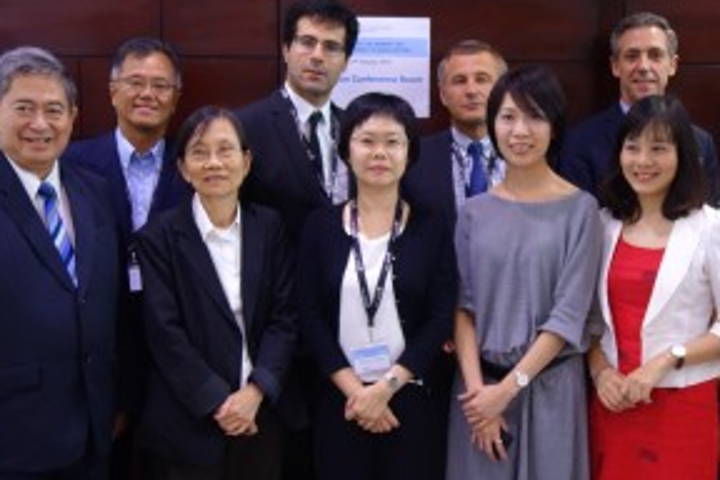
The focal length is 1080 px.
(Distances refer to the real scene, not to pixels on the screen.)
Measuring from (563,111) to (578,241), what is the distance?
1.15 ft

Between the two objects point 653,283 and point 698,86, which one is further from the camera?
point 698,86

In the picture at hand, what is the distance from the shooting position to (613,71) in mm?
3489

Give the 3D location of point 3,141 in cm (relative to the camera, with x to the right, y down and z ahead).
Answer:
(-87, -24, 275)

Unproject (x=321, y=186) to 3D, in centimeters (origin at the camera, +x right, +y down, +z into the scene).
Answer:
(-11, -16, 322)

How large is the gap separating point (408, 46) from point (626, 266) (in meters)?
1.34

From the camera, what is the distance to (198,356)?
279cm

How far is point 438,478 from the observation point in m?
2.92

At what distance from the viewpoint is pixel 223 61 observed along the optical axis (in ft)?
12.5

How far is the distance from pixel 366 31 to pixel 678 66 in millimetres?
1090

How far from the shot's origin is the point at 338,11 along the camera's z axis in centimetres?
326

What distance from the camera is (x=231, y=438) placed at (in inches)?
113

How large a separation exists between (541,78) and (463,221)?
1.42ft

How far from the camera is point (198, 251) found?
2824 millimetres

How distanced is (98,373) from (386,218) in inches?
33.2

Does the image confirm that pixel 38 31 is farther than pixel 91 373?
Yes

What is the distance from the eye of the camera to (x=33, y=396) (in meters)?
2.65

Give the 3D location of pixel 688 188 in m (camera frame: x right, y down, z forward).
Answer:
(0.85, -0.13, 2.77)

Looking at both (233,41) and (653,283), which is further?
(233,41)

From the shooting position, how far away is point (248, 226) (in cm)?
291

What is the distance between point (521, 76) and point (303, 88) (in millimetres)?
718
